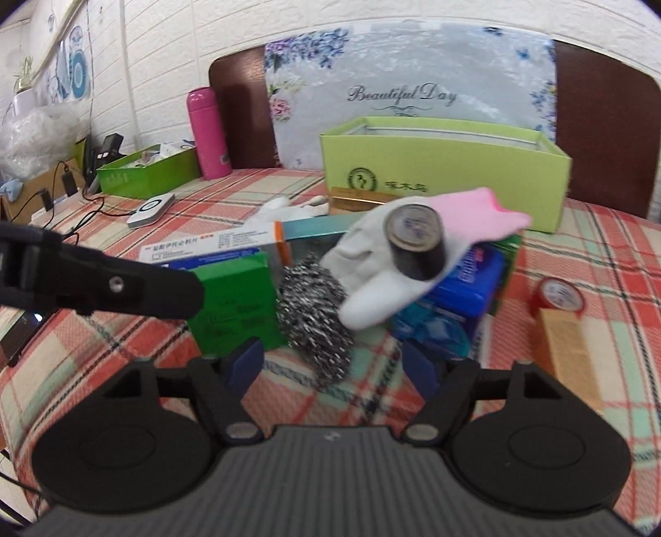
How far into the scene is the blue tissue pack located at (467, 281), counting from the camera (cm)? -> 14.8
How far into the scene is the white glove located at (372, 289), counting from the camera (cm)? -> 15.9
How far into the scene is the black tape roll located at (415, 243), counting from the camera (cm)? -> 14.4
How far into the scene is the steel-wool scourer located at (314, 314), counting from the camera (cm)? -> 15.9
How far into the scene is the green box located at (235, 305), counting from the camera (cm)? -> 17.7
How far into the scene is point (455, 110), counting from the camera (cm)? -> 38.4
